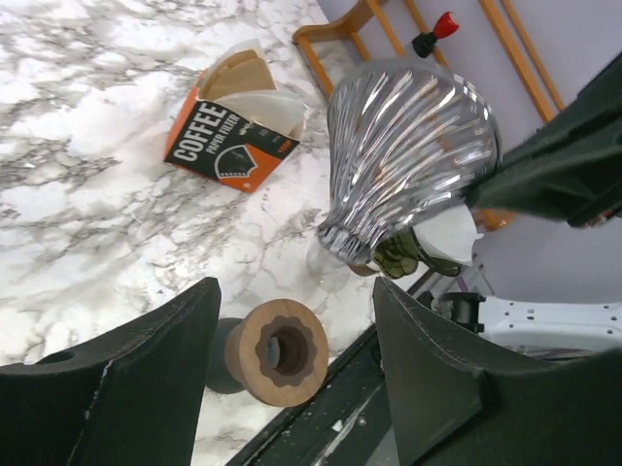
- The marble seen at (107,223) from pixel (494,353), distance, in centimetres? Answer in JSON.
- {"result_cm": 45.8}
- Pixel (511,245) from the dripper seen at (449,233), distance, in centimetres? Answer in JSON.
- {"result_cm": 46.8}
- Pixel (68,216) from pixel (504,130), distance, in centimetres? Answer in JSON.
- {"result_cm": 71.7}
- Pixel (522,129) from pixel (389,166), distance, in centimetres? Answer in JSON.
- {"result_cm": 62.7}
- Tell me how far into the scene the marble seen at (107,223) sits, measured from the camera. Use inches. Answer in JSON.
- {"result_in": 17.3}
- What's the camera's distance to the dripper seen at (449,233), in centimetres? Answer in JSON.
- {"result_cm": 42.8}
